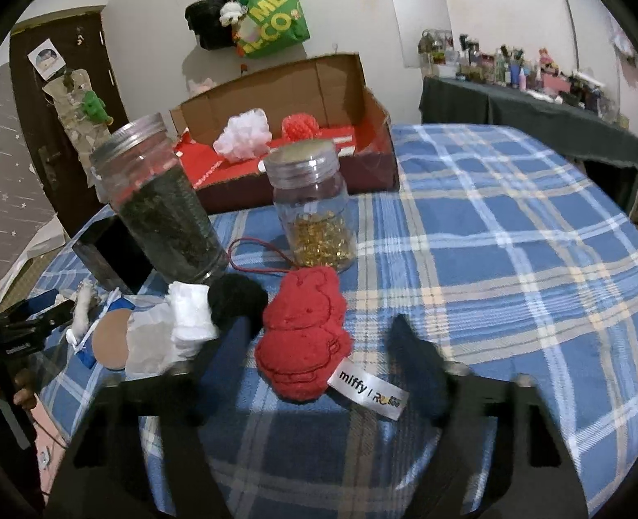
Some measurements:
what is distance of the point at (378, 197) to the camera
217 mm.
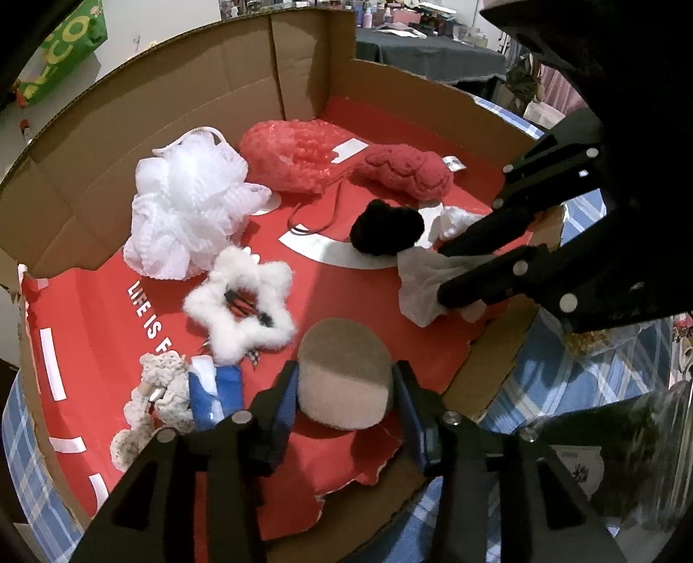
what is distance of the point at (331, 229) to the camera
173 mm.
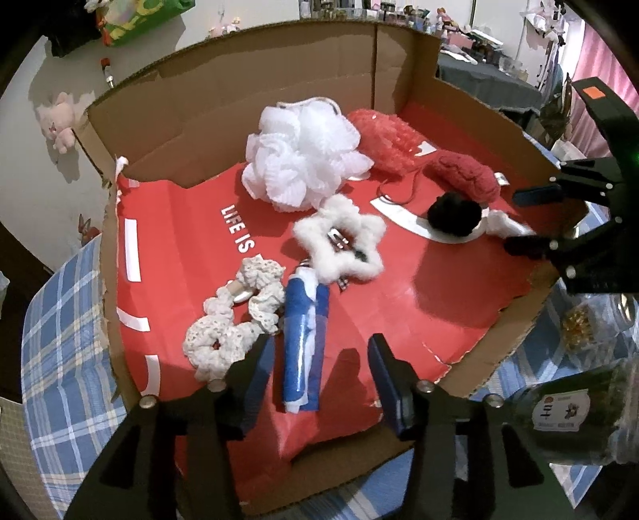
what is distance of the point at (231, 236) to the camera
182 mm.
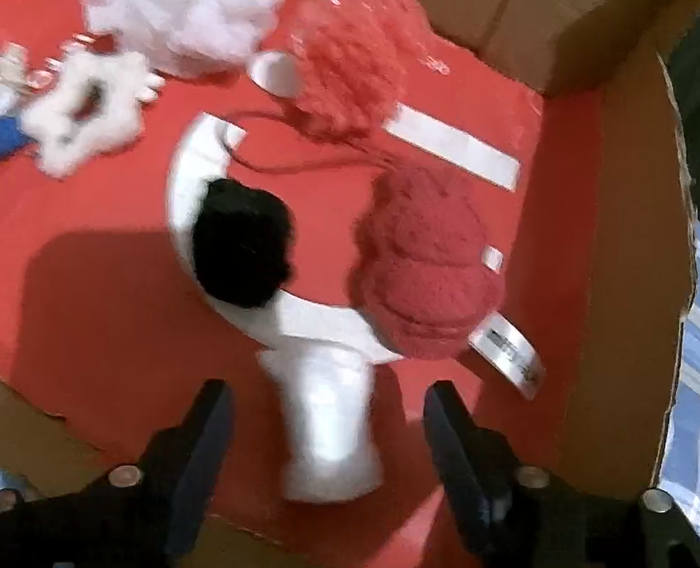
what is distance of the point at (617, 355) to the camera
111 mm.
